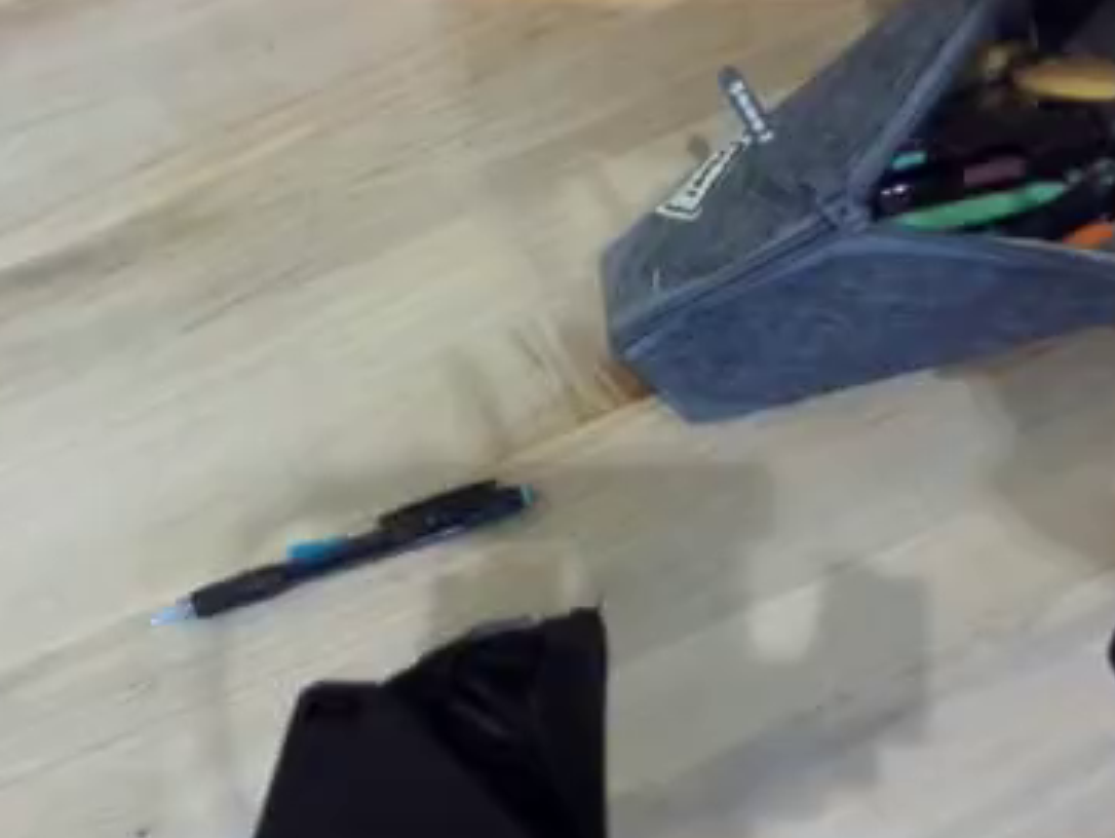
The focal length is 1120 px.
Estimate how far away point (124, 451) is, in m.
0.42
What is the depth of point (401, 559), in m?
0.43
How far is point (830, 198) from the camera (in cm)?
33.6
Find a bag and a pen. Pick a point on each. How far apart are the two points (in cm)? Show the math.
Bag: at (786, 300), depth: about 36.1 cm
Pen: at (478, 503), depth: about 42.1 cm
Offset across the image: about 12.3 cm
Depth offset = 42.1 - 36.1 = 6.0 cm
Total distance = sqrt(offset across the image^2 + depth offset^2) = sqrt(12.3^2 + 6.0^2) = 13.7 cm
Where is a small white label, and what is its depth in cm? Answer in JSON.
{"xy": [685, 204], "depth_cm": 39.5}
